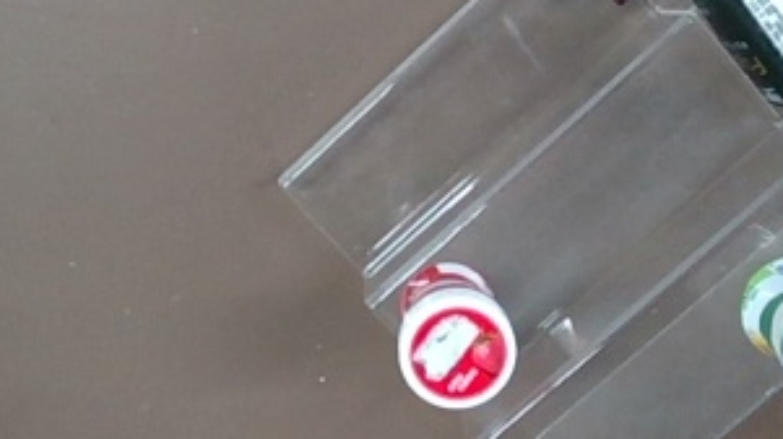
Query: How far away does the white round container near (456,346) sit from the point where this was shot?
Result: ~44.5 cm
